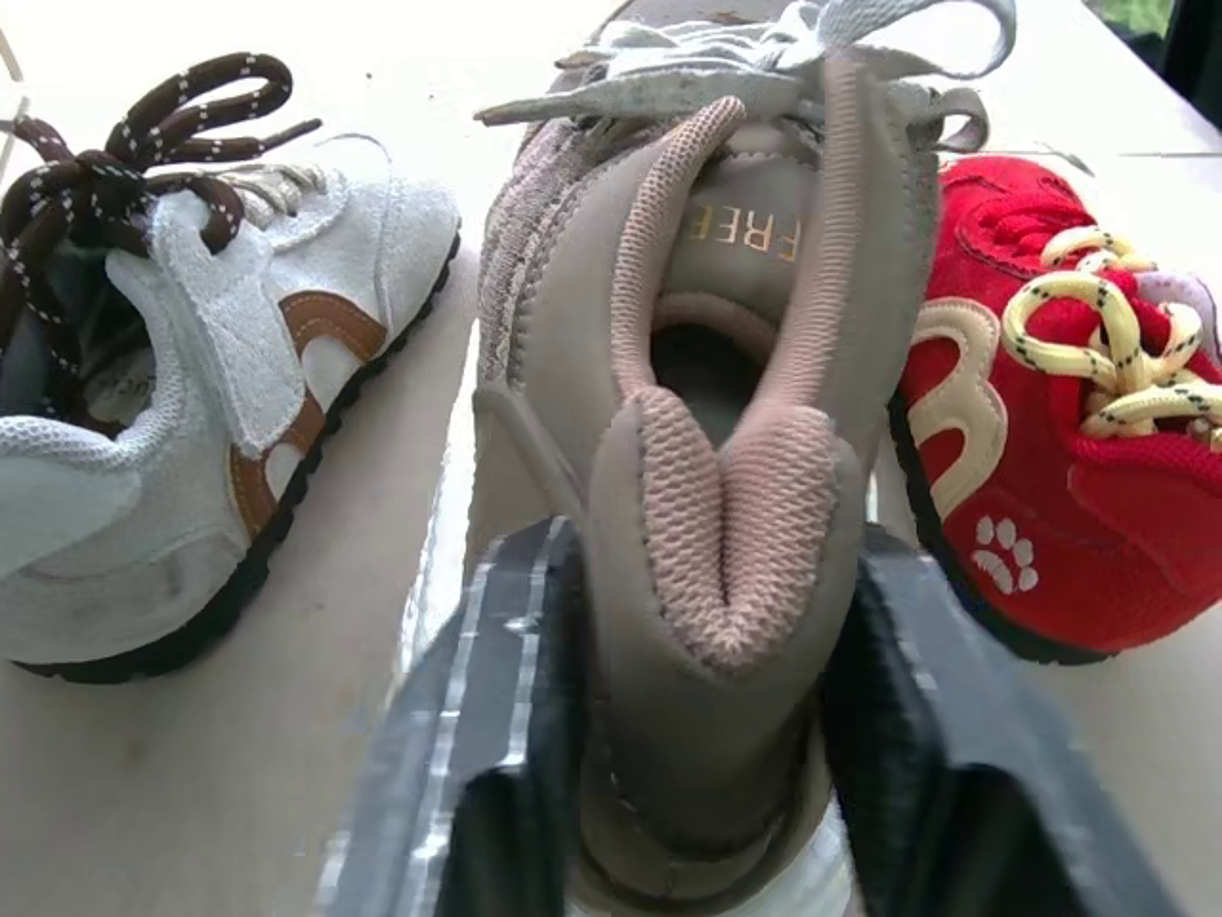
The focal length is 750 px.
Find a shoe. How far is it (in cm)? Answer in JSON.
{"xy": [197, 319], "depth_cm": 13.4}
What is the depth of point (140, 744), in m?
0.135
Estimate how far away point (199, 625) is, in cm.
15.1
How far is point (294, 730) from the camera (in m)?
0.141
